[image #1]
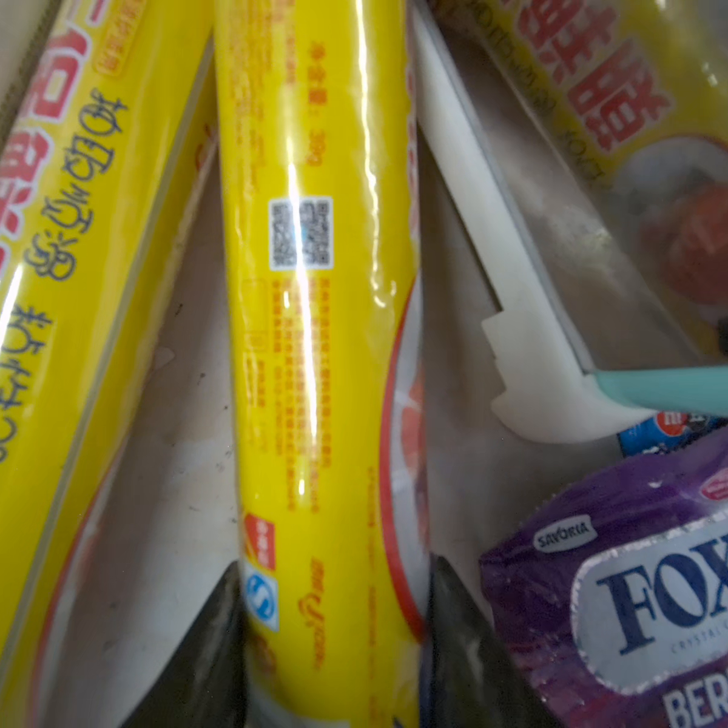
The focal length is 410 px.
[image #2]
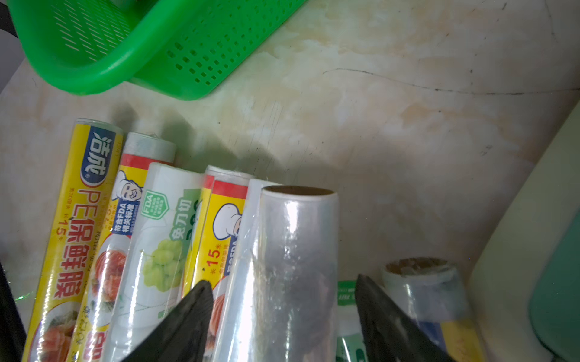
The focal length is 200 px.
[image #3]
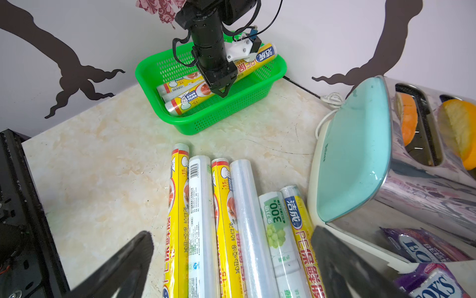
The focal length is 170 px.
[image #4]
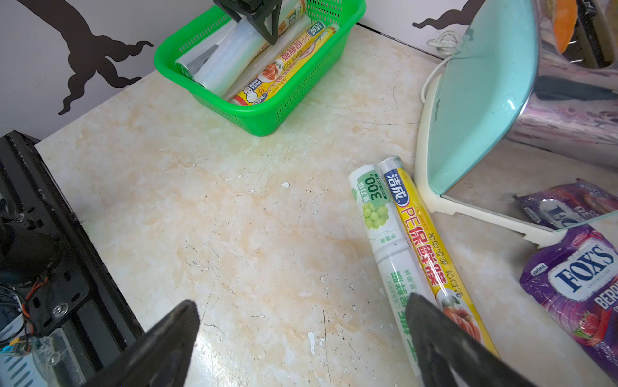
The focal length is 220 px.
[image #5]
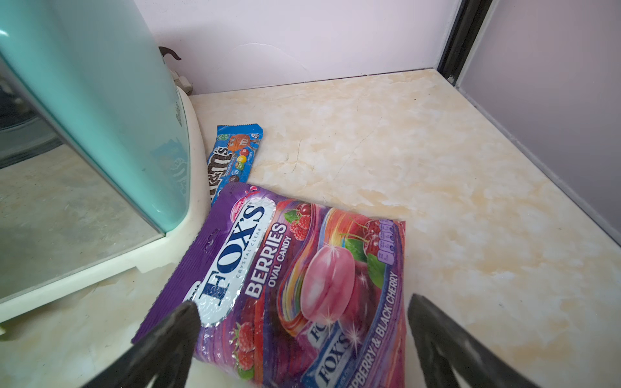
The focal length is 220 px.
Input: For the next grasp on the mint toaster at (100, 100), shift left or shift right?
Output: Left.
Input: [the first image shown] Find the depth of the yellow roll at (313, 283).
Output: 7.0 cm.
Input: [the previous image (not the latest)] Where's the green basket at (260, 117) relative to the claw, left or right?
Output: Left.
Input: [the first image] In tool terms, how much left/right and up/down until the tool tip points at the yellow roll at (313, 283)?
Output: 0.4 cm to the left; 6.6 cm up.
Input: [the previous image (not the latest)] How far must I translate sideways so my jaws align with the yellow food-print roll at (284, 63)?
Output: 3.8 cm to the left.
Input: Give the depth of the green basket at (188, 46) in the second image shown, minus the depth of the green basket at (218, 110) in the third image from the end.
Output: -27.3 cm.
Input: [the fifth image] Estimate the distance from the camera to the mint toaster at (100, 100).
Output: 11.0 cm.
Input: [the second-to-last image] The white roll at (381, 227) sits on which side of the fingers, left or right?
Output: Right.
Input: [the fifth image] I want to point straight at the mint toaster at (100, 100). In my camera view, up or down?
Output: Up.
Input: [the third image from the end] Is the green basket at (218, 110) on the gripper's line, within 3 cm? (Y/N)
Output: N.
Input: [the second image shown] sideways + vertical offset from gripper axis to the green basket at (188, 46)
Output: 6.7 cm to the left; 9.9 cm up.
